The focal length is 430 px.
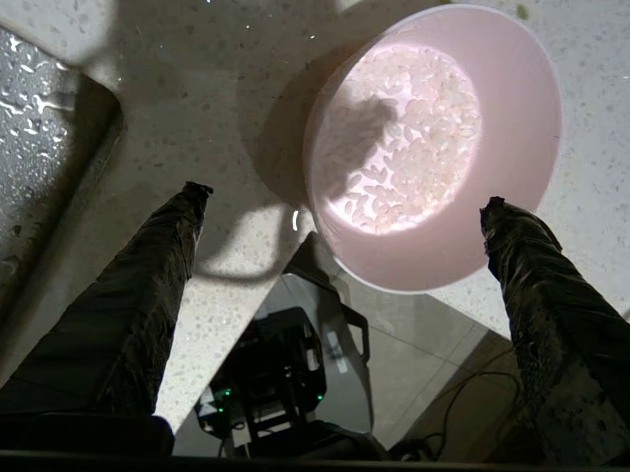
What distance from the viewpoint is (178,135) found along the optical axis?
196mm

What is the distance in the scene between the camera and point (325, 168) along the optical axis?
22.6cm

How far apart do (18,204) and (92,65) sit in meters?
0.232

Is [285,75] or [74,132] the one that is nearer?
[285,75]

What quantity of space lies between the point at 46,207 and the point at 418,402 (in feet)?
4.730

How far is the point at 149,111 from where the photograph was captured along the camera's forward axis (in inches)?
7.42

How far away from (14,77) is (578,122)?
0.395 metres

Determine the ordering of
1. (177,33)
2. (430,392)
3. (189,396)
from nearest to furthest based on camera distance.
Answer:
(177,33) → (189,396) → (430,392)

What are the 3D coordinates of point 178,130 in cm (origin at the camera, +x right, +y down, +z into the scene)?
(-6.2, -4.9, 19.6)

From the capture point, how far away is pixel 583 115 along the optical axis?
0.289 m

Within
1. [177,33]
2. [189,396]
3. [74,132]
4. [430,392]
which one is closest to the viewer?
[177,33]

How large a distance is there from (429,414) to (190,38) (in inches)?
64.18

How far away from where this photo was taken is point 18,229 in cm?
35.2

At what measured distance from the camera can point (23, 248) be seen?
0.357m

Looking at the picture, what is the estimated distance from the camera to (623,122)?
0.305 metres

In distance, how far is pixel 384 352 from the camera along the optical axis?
134.8cm

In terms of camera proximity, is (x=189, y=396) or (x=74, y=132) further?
(x=74, y=132)

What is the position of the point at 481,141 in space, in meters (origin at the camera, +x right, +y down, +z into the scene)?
(0.095, -0.054, 0.247)

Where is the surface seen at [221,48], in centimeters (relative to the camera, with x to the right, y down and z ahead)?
(-4.2, -8.4, 19.1)

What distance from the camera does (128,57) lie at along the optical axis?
0.178 m

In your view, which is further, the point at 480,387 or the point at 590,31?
the point at 480,387

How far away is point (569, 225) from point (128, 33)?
315 millimetres

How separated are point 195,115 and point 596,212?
30.2 centimetres
